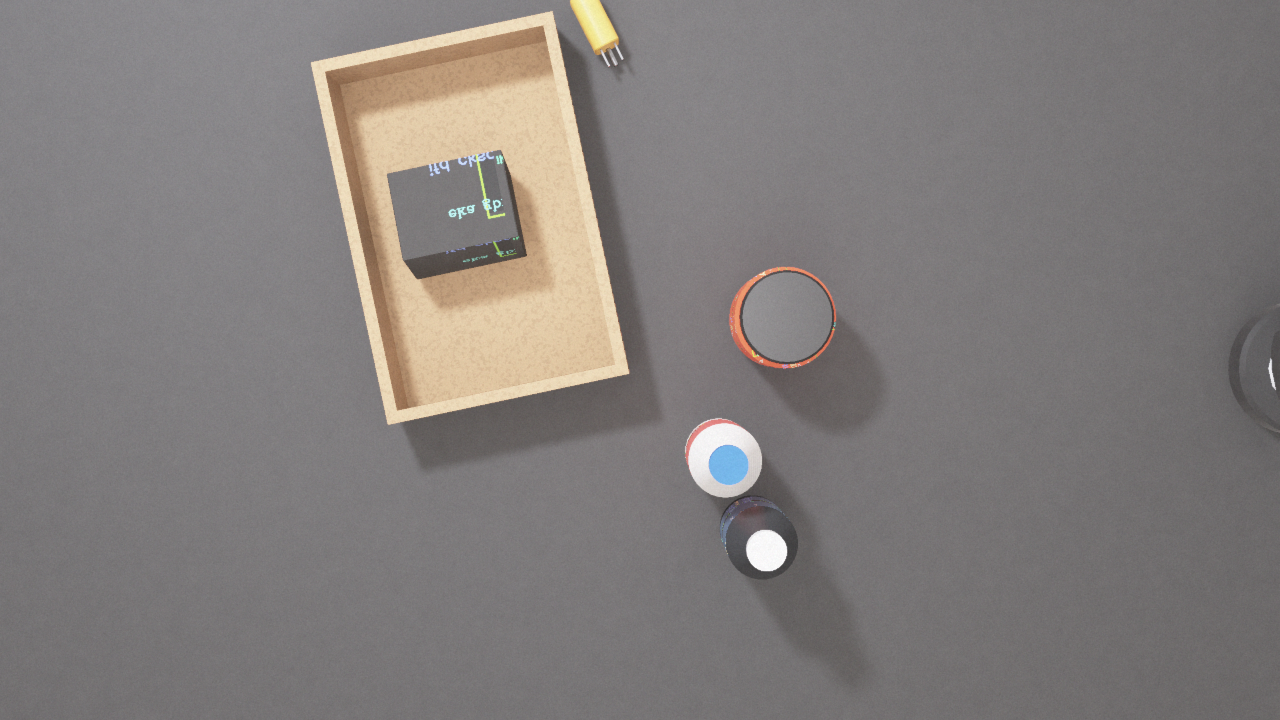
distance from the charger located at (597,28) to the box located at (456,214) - 0.20m
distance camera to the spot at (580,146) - 1.43m
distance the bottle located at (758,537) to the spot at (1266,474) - 0.48m
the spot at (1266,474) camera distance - 1.50m
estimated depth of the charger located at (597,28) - 1.47m
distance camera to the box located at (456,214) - 1.42m
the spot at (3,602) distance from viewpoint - 1.51m
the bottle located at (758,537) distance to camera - 1.33m
